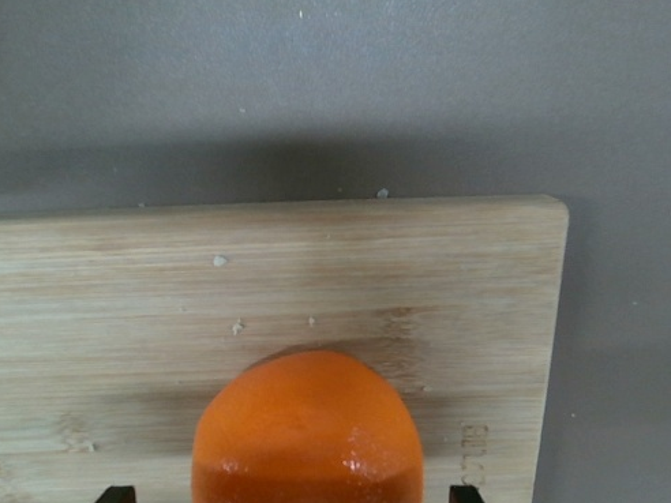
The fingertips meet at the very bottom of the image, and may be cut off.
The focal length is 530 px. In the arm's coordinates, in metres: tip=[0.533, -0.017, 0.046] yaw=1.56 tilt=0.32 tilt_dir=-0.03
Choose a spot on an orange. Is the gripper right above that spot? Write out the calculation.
Orange: pixel (310, 454)
Going straight down, the gripper lands at: (294, 497)
Offset right in the image ≈ 0.006 m
Offset up in the image ≈ 0.025 m
Image right, in the arm's axes = (cos(yaw), sin(yaw)) = (cos(1.56), sin(1.56)) = (0.011, 1.000)
Image up, in the arm's axes = (-sin(yaw), cos(yaw)) = (-1.000, 0.011)
Move = offset right × image right + offset up × image up = 0.006 × (0.011, 1.000) + 0.025 × (-1.000, 0.011) = (-0.025, 0.006) m
Goal = tip + move = (0.533, -0.017) + (-0.025, 0.006) = (0.508, -0.011) m
Length of the move = √((-0.025)² + 0.006²) = 0.026 m
Lined up (within 0.02 m)? 0.026 ≥ 0.02, so no
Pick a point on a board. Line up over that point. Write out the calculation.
Board: pixel (70, 342)
Going straight down, the gripper lands at: (294, 497)
Offset right in the image ≈ -0.079 m
Offset up in the image ≈ 0.035 m
Image right, in the arm's axes = (cos(yaw), sin(yaw)) = (cos(1.56), sin(1.56)) = (0.011, 1.000)
Image up, in the arm's axes = (-sin(yaw), cos(yaw)) = (-1.000, 0.011)
Move = offset right × image right + offset up × image up = -0.079 × (0.011, 1.000) + 0.035 × (-1.000, 0.011) = (-0.036, -0.079) m
Goal = tip + move = (0.533, -0.017) + (-0.036, -0.079) = (0.497, -0.096) m
Length of the move = √((-0.036)² + (-0.079)²) = 0.087 m
Lined up before moving (within 0.02 m)? 0.087 ≥ 0.02, so no
